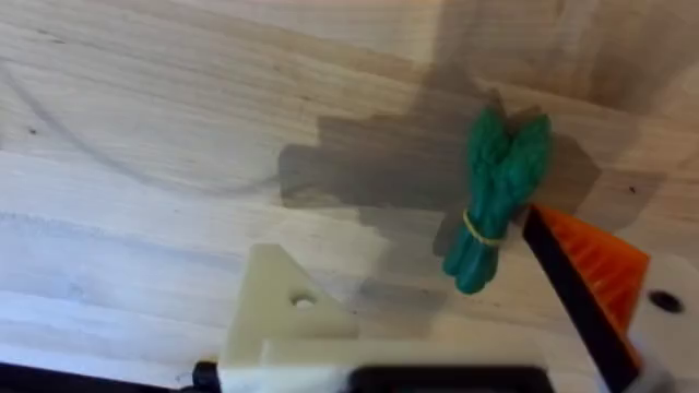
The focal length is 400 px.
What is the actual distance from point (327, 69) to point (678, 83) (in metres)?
0.135

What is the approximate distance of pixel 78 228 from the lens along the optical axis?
0.235 metres

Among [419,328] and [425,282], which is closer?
[425,282]

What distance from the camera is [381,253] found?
229mm

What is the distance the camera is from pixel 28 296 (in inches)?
11.42

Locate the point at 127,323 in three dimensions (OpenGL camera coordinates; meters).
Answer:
(-0.168, -0.094, -0.305)

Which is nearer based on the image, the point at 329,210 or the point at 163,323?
the point at 329,210

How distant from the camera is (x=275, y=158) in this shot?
0.189 meters

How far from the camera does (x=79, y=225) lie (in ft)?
0.763

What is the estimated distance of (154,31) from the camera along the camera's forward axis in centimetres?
15.4

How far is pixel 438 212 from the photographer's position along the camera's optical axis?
20.5 cm

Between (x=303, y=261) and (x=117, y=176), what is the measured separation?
0.110m

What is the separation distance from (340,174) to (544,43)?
3.92 inches

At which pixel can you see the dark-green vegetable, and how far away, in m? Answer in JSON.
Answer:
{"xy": [497, 197], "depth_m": 0.183}

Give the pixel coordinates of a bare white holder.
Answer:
[285, 316]

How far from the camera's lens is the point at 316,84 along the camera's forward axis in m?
0.163

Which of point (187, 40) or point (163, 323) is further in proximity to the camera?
point (163, 323)

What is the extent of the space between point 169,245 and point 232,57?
0.131m

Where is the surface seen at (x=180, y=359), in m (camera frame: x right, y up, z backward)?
(-0.141, -0.136, -0.339)
